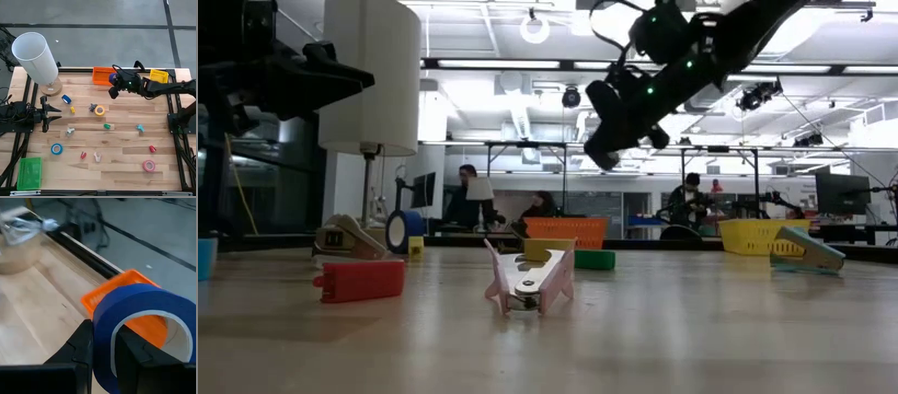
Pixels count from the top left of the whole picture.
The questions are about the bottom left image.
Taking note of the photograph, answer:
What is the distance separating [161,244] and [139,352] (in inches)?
81.84

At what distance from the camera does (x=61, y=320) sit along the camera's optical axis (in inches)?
12.19

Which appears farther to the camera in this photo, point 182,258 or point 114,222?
point 114,222

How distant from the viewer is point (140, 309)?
0.088 metres

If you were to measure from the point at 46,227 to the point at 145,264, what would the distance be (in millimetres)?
1392

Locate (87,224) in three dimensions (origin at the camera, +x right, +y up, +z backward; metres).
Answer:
(-0.101, 0.666, -1.654)

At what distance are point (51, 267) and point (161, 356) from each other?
0.377 metres

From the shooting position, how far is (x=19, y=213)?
1.902 ft

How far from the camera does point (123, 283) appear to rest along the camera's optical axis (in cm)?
30.9

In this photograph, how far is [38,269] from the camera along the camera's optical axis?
15.91 inches

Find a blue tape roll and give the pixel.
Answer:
(151,331)

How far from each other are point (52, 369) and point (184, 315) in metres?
0.076

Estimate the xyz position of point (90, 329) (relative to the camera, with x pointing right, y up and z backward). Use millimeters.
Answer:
(-4, -17, -89)

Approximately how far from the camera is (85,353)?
65mm

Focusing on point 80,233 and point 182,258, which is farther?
point 182,258

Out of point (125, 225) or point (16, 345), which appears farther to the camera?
point (125, 225)

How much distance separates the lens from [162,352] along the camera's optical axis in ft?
0.220

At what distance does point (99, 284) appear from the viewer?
36.9 centimetres
